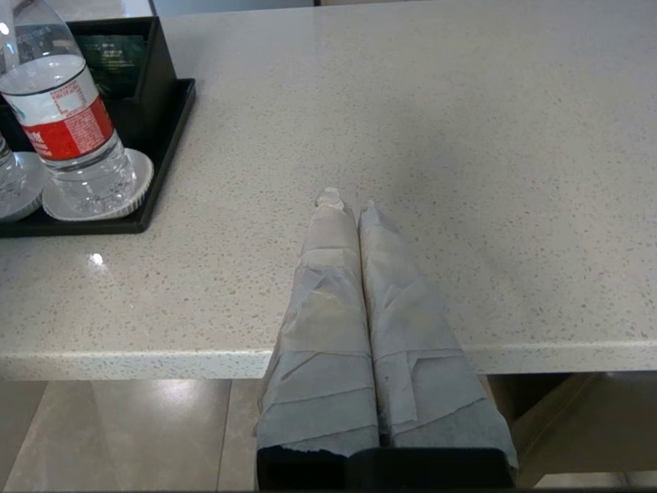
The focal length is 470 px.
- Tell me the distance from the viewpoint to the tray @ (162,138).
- ~48.3 cm
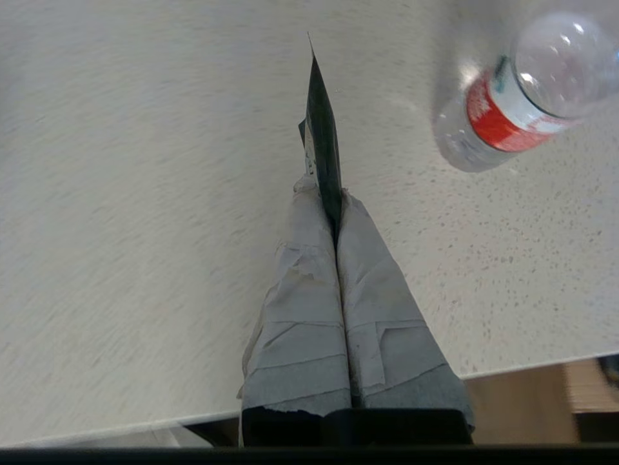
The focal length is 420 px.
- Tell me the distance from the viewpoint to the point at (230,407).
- ~32.1 cm
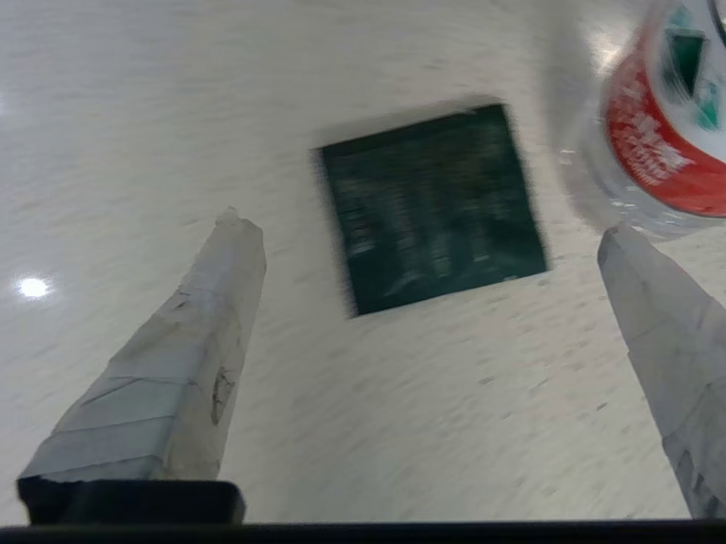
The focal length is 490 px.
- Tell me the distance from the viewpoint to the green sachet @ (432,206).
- ~20.4 cm
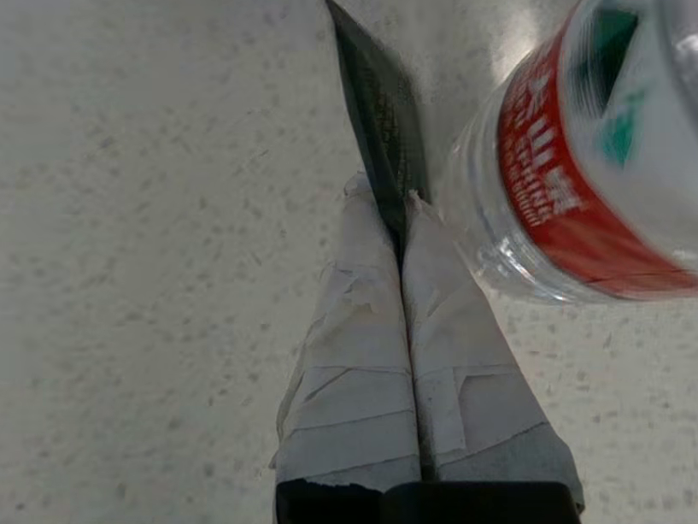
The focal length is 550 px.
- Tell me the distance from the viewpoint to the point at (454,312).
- ~9.3 cm
